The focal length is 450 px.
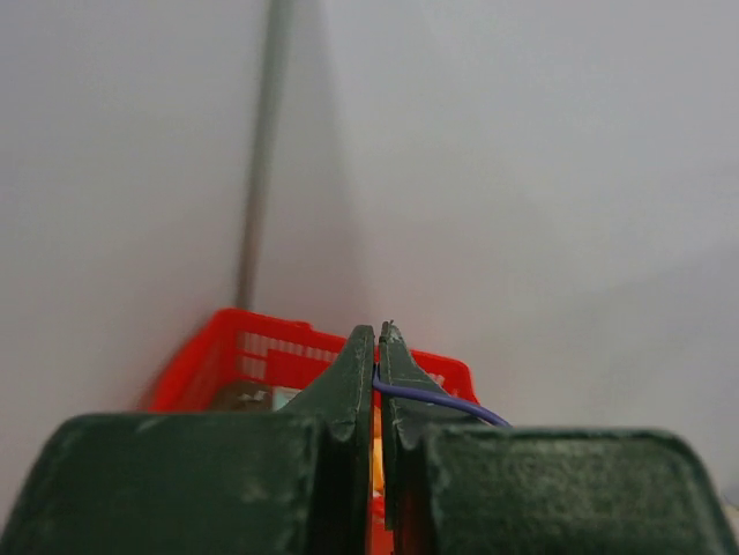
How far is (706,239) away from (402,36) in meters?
0.61

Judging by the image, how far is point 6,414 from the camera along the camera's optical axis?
0.36 meters

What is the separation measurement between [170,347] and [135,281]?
0.17m

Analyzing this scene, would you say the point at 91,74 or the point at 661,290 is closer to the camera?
the point at 91,74

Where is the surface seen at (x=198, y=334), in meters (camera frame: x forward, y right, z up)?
(0.733, -0.289, -0.092)

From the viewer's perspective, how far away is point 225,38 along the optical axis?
22.90 inches

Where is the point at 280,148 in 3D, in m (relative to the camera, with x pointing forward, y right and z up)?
(0.779, -0.165, 0.224)

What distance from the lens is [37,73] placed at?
32.8 cm

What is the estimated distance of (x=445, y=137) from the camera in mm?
737

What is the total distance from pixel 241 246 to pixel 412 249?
0.32m

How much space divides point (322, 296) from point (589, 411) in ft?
1.98

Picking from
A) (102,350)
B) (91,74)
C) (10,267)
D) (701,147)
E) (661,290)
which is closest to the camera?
(10,267)

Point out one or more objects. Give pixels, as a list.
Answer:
- purple cable (439, 399)

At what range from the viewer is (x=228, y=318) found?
0.76 meters

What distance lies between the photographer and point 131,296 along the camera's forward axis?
19.89 inches

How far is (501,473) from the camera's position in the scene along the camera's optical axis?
31 mm

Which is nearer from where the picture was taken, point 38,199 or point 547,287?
point 38,199

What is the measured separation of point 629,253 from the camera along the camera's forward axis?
0.78 metres
